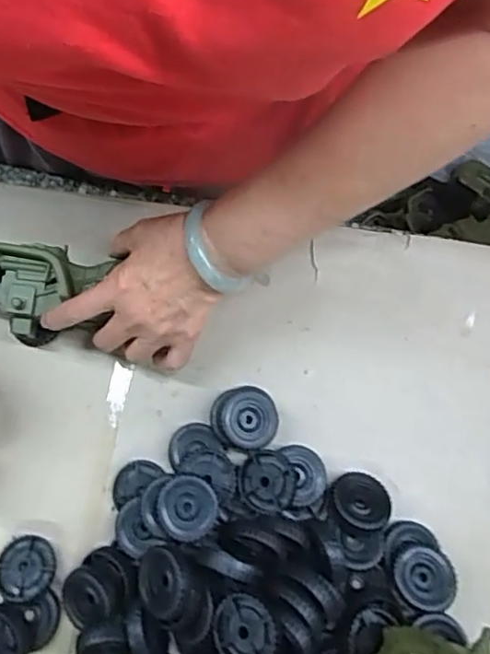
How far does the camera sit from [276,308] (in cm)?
54.4

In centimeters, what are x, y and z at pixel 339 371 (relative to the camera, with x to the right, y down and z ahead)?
(7.8, 3.4, 54.1)

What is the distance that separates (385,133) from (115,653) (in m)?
0.40

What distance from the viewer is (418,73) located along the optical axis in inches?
12.02

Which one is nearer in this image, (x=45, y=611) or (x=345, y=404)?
(x=45, y=611)

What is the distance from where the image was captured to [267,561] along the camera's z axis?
463 mm

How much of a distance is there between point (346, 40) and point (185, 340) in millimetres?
275

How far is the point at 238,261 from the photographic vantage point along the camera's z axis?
40.4 cm

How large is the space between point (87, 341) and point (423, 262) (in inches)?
12.00

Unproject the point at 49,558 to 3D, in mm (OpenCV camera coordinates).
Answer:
(-148, 170, 482)

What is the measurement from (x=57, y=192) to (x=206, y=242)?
0.710 ft

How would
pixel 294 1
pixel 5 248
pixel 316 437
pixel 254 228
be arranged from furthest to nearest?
pixel 316 437 → pixel 5 248 → pixel 254 228 → pixel 294 1

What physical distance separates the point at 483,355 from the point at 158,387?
0.912 feet

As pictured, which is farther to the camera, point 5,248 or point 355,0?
point 5,248

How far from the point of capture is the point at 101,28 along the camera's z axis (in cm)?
19.4

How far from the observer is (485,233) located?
1.12m

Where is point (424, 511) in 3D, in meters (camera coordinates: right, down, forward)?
(0.139, 0.141, 0.531)

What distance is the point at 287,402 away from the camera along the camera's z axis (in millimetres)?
529

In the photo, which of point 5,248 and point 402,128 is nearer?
point 402,128

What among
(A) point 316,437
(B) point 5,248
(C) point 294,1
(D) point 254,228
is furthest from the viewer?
(A) point 316,437

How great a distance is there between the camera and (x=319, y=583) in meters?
0.45

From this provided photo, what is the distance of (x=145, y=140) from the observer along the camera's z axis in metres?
0.38

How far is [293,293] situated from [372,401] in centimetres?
11.0
